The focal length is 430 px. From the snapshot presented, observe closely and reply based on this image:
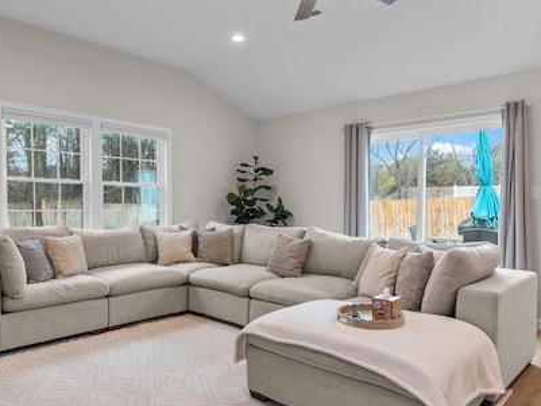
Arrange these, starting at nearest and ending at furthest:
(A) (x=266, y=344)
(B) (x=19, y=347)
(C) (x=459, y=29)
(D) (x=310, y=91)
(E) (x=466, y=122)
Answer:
(A) (x=266, y=344), (B) (x=19, y=347), (C) (x=459, y=29), (E) (x=466, y=122), (D) (x=310, y=91)

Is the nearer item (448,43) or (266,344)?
(266,344)

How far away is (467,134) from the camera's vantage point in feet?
15.7

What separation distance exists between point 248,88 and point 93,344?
3816mm

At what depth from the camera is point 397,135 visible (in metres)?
5.28

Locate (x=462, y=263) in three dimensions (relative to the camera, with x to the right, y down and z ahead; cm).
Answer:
(113, 36, 261)

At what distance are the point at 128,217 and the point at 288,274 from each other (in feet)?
7.55

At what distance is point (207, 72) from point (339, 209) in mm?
2520

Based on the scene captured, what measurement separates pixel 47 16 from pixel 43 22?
16 cm

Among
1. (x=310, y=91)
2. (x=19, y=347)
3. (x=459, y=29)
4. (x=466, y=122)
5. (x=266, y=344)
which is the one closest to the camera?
(x=266, y=344)

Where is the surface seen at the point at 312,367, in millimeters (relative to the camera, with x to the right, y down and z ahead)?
(212, 850, 2230)

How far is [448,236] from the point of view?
4.89 meters

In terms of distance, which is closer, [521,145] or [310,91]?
[521,145]

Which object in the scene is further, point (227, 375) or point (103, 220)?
point (103, 220)

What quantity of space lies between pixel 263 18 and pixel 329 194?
2485 mm

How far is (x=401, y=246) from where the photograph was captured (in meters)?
3.56

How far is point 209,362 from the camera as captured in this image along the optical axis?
121 inches

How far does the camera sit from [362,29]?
4.27 meters

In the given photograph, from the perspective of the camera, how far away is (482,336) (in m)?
2.35

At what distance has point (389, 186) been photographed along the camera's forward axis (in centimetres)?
538

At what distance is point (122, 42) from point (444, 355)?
4.37 meters

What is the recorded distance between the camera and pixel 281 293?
11.5 feet

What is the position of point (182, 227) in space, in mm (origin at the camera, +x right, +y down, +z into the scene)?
(-1042, 287, 5006)
